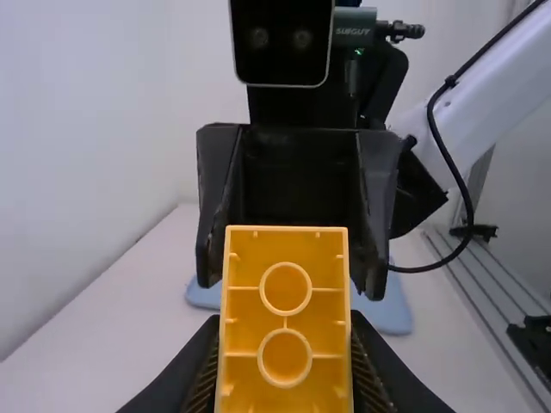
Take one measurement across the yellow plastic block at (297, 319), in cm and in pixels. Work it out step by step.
True size ≈ 3.2 cm
Edges: (220, 319), (349, 319)
Size in the image = 349 − 220 = 129 px
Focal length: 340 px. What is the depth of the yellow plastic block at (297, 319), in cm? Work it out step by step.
Distance from the camera = focal length × true size ÷ size in the image = 340 × 3.2 ÷ 129 = 8.4 cm
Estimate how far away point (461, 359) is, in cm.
49.0
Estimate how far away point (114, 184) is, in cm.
68.8
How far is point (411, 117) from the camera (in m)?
0.270
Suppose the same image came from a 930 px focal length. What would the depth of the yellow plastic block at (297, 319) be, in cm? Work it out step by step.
Distance from the camera = focal length × true size ÷ size in the image = 930 × 3.2 ÷ 129 = 23.1 cm
